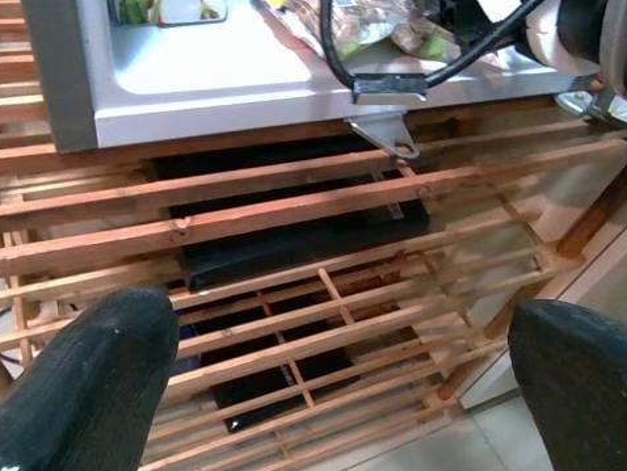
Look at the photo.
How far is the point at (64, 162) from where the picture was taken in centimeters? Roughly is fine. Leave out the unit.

30

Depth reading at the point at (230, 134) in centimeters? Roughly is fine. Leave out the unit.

34

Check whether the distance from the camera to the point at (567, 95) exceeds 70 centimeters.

No

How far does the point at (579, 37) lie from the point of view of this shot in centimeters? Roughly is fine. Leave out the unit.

24

